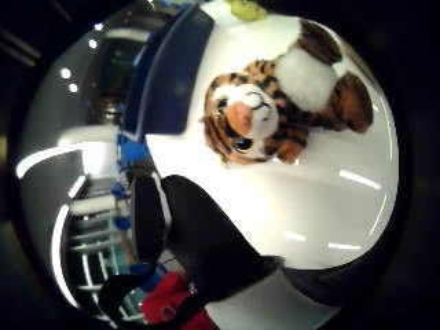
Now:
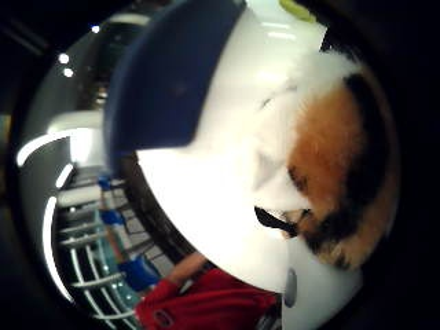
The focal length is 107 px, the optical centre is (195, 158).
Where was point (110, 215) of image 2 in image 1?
[124, 221]
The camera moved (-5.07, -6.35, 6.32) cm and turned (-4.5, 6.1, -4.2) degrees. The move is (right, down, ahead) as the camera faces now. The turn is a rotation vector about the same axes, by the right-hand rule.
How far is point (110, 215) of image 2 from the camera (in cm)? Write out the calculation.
Same point in image 1: (124, 221)
Lens distortion: too large to triangulate
Depth by eye: about 125.3 cm
